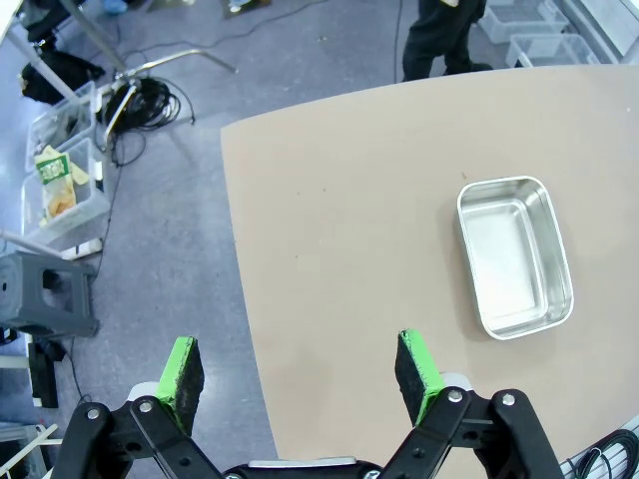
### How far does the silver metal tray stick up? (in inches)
It's 1.7 in tall.

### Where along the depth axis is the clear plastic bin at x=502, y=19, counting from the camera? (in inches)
It's 59.4 in away.

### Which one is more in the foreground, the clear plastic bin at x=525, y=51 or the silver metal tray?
The closer one is the silver metal tray.

